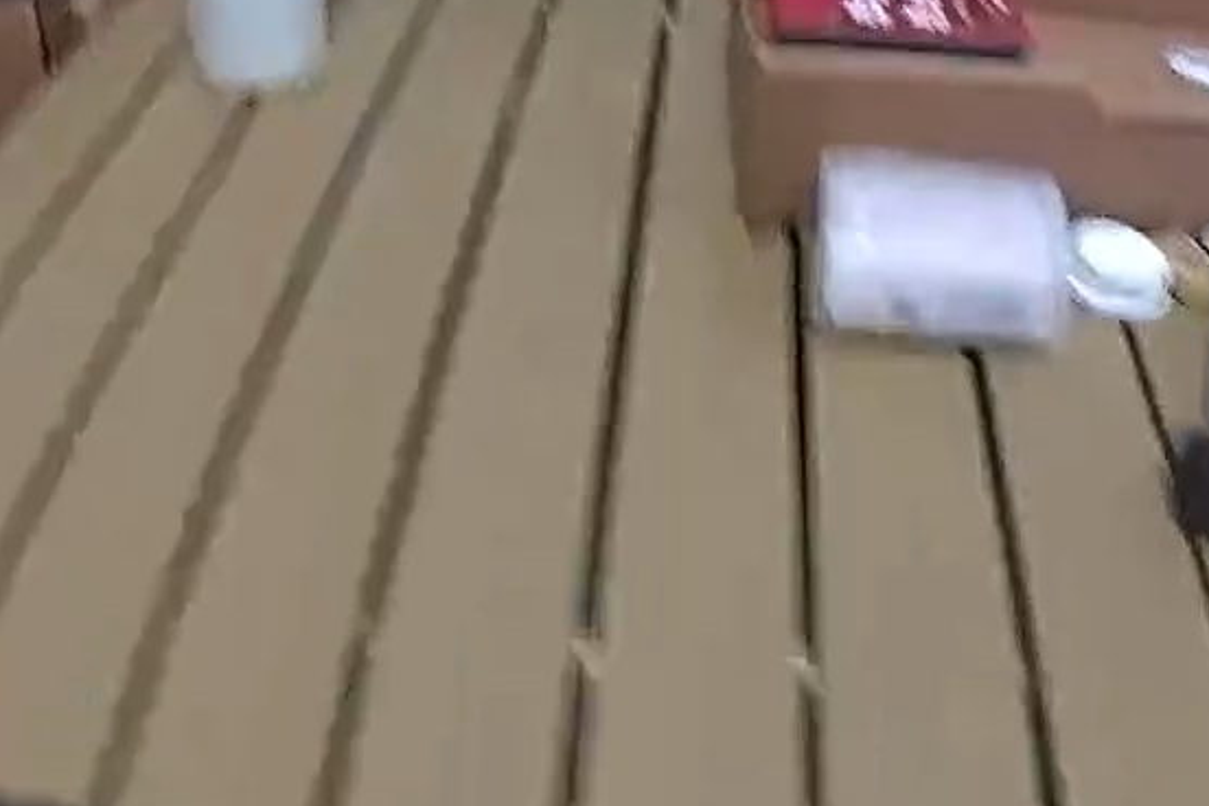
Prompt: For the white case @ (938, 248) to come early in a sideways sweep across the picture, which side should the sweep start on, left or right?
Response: Right.

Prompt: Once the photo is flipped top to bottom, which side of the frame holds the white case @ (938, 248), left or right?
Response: Right.

